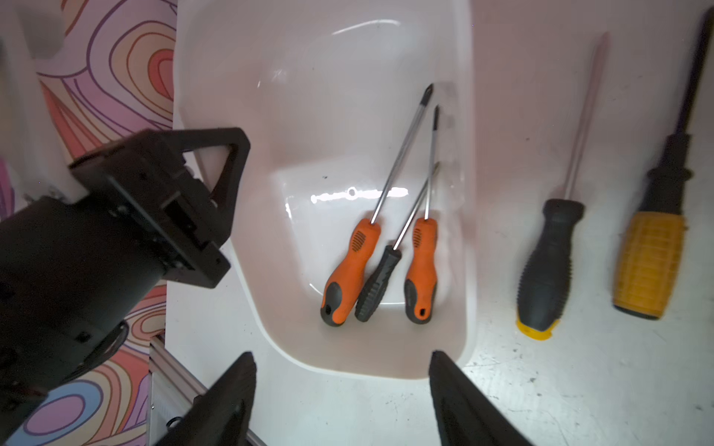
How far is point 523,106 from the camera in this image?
0.608 ft

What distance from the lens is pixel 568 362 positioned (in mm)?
173

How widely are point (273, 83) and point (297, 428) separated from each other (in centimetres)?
36.2

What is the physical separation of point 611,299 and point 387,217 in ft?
0.51

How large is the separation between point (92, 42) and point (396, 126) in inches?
19.51

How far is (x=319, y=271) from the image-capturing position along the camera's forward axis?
0.822 ft

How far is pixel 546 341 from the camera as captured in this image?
0.18 metres

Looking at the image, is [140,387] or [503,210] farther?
[140,387]

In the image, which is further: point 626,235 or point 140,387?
point 140,387

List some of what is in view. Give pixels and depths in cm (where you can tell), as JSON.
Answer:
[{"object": "orange-handled screwdriver", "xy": [348, 271], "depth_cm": 22.0}, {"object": "slim black-handled screwdriver", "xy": [376, 284], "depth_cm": 21.9}, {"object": "yellow-handled screwdriver", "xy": [649, 262]}, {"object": "black-and-yellow screwdriver", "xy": [545, 267], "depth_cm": 16.3}]

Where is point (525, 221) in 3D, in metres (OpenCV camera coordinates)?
(0.131, -0.001, 0.185)

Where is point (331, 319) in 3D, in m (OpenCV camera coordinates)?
(-0.016, 0.082, 0.228)

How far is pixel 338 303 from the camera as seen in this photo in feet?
0.72

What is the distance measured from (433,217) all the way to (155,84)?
53.3cm

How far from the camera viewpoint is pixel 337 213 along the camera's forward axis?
0.758 ft

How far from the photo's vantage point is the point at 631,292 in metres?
0.14

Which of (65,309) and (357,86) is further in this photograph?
(357,86)

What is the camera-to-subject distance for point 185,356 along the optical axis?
46.1 centimetres
